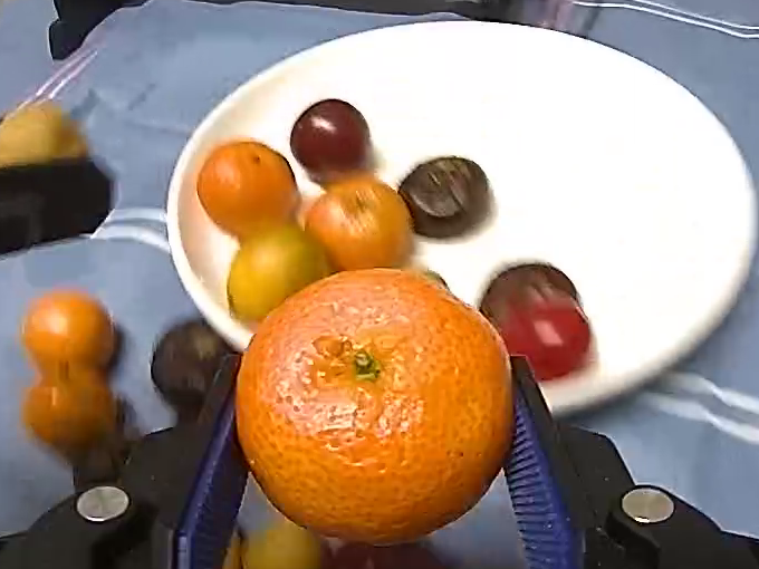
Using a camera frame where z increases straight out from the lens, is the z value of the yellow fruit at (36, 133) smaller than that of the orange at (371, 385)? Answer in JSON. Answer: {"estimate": "no"}
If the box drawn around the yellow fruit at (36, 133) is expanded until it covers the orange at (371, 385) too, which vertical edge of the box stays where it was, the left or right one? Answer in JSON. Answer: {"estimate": "left"}
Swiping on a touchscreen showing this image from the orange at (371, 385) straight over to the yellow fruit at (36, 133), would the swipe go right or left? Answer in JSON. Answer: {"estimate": "left"}
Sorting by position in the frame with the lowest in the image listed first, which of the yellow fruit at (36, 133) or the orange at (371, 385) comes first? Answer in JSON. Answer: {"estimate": "the orange"}
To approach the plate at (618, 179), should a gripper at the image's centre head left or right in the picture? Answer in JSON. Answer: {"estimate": "right"}
